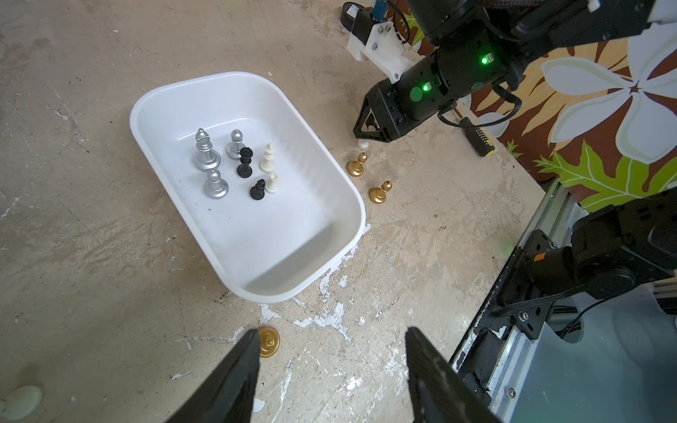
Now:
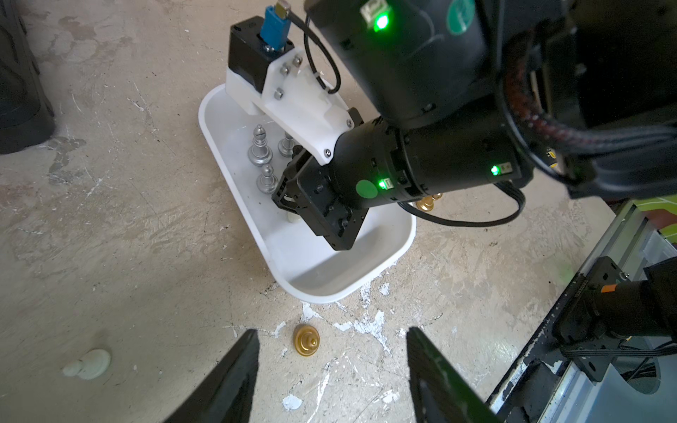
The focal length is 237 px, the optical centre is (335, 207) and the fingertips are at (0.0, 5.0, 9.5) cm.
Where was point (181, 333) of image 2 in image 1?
[127, 354]
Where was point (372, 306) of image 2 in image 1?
[331, 300]
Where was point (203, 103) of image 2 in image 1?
[135, 108]
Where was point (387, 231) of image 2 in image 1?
[341, 225]
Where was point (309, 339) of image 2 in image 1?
[266, 340]
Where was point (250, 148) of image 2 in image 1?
[193, 154]
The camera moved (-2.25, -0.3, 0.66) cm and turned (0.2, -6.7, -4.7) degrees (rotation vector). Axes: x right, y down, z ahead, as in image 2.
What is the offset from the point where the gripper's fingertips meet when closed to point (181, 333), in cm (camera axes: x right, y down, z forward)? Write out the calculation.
Match in image 1: (127, 354)
Lens distortion: small
Without the rotation = (127, 354) rotated by (-0.2, 6.7, 4.7) degrees = (161, 327)
Disparity in x = 161 - 181 = -20 px
Pixels from centre = 161 - 335 = -174 px
Depth = (focal length × move right - pixels from centre × move ahead) / disparity = (237 × (-2.25) - (-174) × 0.66) / (-20) = (-533.25 - (-114.84)) / (-20) = -418.41 / (-20) = 20.9 cm
Right of the camera ≈ -13.6 cm
Down from the camera ≈ 10.4 cm
From the fingertips = (right, down, depth) - fingertips = (-13.6, 10.4, 20.9) - (0.0, 5.0, 9.5) = (-13.6, 5.4, 11.4) cm
Would closing now pinch that exact spot? no
